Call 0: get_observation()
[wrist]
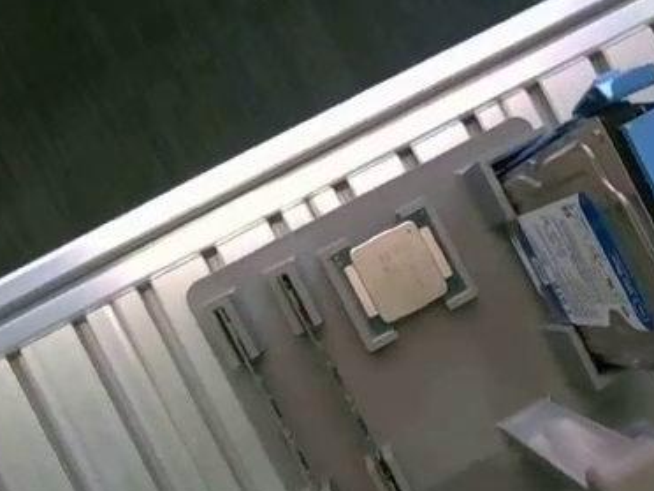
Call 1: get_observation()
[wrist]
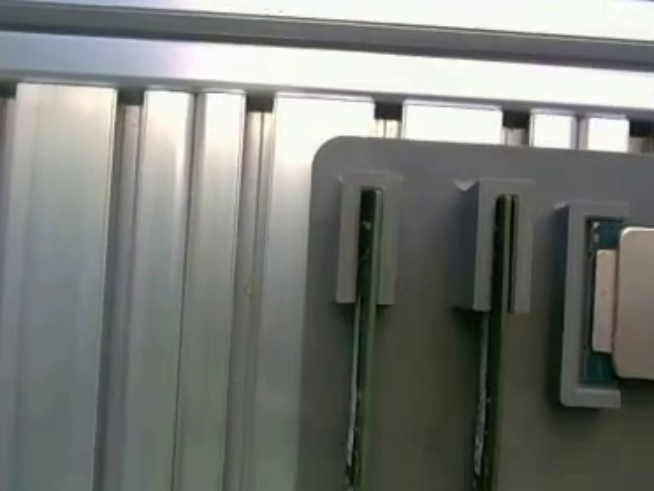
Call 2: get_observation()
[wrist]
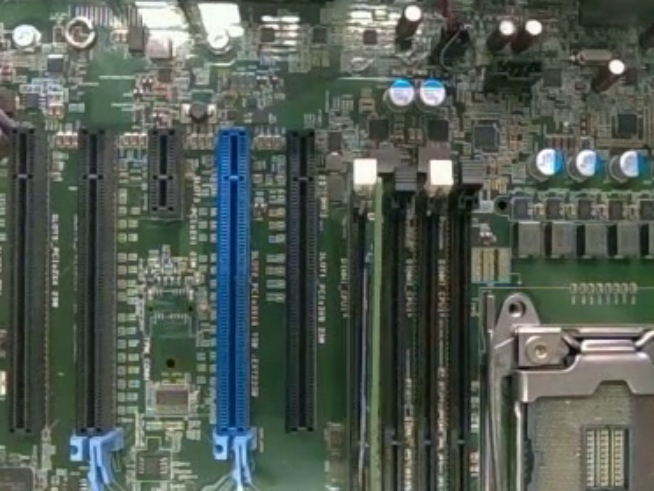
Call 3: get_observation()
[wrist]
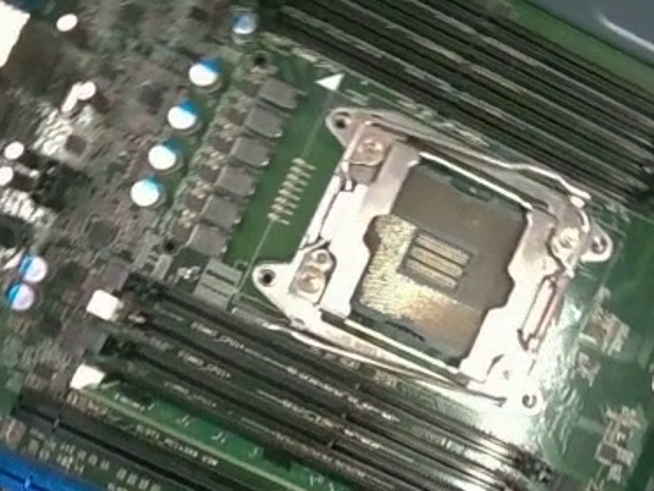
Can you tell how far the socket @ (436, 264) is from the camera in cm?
22.4
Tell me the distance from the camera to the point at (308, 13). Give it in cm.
22.8
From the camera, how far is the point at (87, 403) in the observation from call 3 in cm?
21.9
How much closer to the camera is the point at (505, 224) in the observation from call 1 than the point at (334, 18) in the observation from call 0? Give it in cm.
108.0
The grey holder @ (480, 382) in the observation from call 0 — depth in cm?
36.4
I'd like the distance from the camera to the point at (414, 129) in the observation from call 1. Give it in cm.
21.6
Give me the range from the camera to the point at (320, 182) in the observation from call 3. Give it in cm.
22.6
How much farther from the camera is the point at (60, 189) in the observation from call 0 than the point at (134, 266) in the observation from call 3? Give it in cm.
99.6
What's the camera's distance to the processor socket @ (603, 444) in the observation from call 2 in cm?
21.1
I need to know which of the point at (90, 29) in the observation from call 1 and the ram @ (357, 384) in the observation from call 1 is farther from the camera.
point at (90, 29) in the observation from call 1
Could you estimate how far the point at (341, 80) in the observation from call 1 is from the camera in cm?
21.8
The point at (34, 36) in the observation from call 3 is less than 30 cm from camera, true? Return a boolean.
true
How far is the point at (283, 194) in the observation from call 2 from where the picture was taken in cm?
21.6
